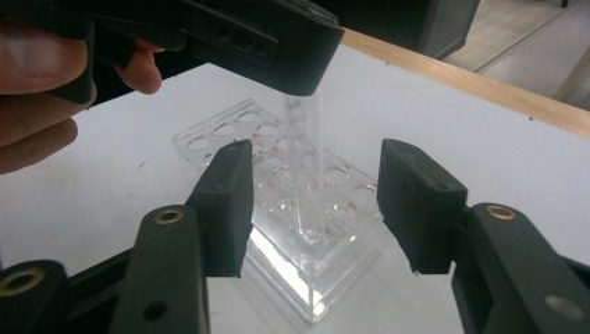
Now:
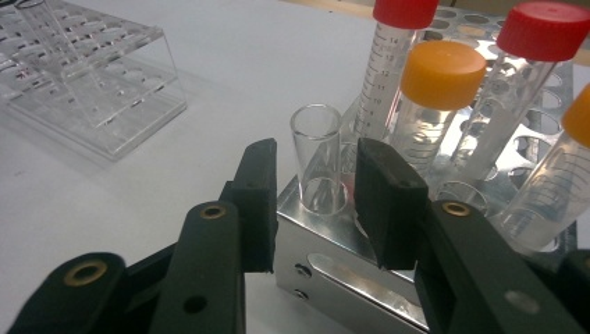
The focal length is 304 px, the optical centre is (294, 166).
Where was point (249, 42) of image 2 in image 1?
[437, 155]
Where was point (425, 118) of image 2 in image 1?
out of view
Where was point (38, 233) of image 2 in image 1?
out of view
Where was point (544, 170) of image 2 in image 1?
out of view
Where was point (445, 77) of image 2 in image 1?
out of view
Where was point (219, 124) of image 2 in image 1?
[424, 293]
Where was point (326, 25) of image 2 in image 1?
[530, 142]
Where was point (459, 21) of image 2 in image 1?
out of view
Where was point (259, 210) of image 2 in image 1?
on the gripper
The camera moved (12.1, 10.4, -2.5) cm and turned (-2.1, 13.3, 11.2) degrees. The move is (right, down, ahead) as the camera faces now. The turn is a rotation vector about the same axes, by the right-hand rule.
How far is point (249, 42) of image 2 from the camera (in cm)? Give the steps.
Match in image 1: (437, 155)
Lens distortion: small
With the camera's turn undone = (437, 155) rotated by (2.1, -13.3, -11.2) degrees = (353, 126)
Disparity in x = 353 − 249 = 104 px
Pixels from centre = 353 − 294 = 59 px
Depth = (focal length × move right − pixels from centre × move ahead) ÷ disparity = (304 × 12.1 − 59 × (-2.5)) ÷ 104 = (3678.4 − (-147.5)) ÷ 104 = 3825.9 ÷ 104 = 36.8 cm
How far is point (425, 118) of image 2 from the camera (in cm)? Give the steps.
Match in image 1: out of view, so can't triangulate
Depth ≈ 8.9 cm
